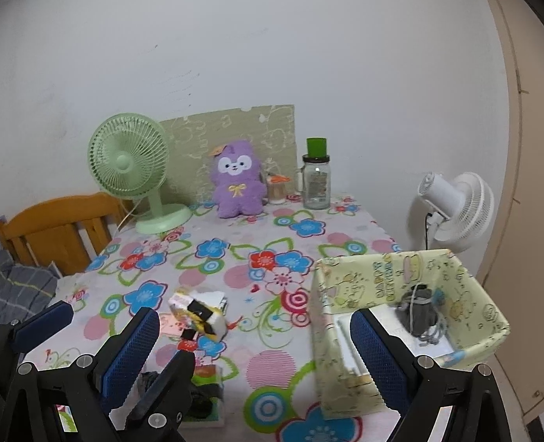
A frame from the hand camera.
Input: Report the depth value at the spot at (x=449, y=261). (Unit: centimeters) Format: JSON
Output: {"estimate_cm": 25.3}
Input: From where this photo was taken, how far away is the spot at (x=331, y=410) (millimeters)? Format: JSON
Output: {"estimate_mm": 155}
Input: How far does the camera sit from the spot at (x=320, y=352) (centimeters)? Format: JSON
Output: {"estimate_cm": 19.0}
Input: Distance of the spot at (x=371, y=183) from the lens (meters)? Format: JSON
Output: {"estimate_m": 0.771}
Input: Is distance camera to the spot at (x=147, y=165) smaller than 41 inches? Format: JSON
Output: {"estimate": true}
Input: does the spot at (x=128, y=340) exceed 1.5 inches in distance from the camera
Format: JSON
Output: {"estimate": true}
